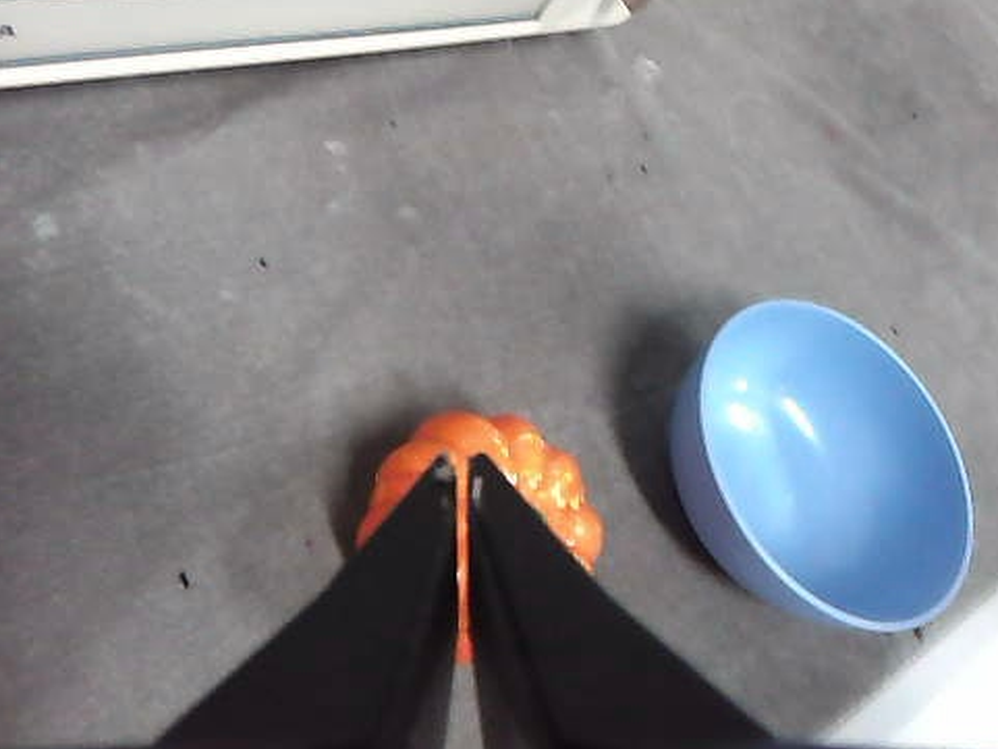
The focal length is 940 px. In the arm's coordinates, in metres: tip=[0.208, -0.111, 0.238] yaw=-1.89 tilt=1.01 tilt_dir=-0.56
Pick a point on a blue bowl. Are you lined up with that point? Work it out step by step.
Blue bowl: pixel (818, 469)
Where the gripper would land if lowered straight down: (209, 739)
Error right in the image: about 0.262 m
Error up in the image: about 0.127 m
Image right, in the arm's axes = (cos(yaw), sin(yaw)) = (cos(-1.89), sin(-1.89)) = (-0.314, -0.949)
Image up, in the arm's axes = (-sin(yaw), cos(yaw)) = (0.949, -0.314)
Move = error right * image right + error up * image up = 0.262 * (-0.314, -0.949) + 0.127 * (0.949, -0.314) = (0.038, -0.289) m
Goal = tip + move = (0.208, -0.111) + (0.038, -0.289) = (0.246, -0.400) m
Distance to move = sqrt(0.038^2 + (-0.289)^2) = 0.291 m
Lined up (within 0.02 m)? 0.291 >= 0.02, so no
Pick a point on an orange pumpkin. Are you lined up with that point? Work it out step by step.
Orange pumpkin: pixel (546, 476)
Where the gripper would land if lowered straight down: (209, 739)
Error right in the image: about 0.096 m
Error up in the image: about 0.080 m
Image right, in the arm's axes = (cos(yaw), sin(yaw)) = (cos(-1.89), sin(-1.89)) = (-0.314, -0.949)
Image up, in the arm's axes = (-sin(yaw), cos(yaw)) = (0.949, -0.314)
Move = error right * image right + error up * image up = 0.096 * (-0.314, -0.949) + 0.080 * (0.949, -0.314) = (0.046, -0.116) m
Goal = tip + move = (0.208, -0.111) + (0.046, -0.116) = (0.254, -0.227) m
Distance to move = sqrt(0.046^2 + (-0.116)^2) = 0.125 m
Lined up (within 0.02 m)? 0.125 >= 0.02, so no
